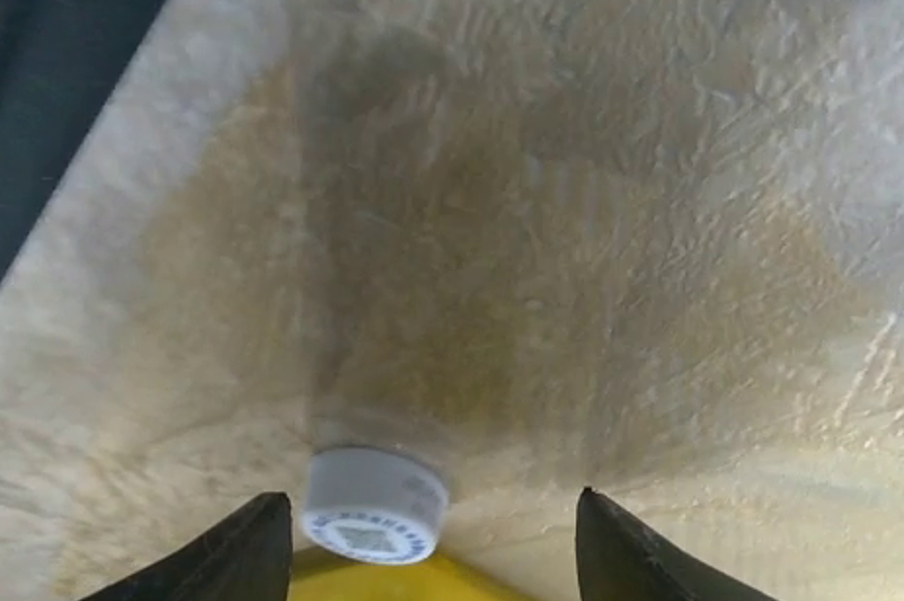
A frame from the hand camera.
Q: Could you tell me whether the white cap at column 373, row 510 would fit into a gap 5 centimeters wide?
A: yes
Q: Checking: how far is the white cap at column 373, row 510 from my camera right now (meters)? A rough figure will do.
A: Somewhere near 0.15 meters.
